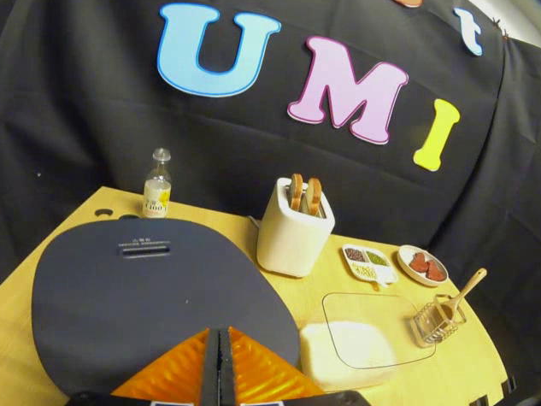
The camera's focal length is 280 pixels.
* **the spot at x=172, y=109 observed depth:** 653 mm
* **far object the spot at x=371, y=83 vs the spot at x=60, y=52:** the spot at x=371, y=83
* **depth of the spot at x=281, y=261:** 568 mm
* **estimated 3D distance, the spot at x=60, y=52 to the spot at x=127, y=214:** 568 mm
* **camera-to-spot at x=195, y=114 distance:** 675 mm
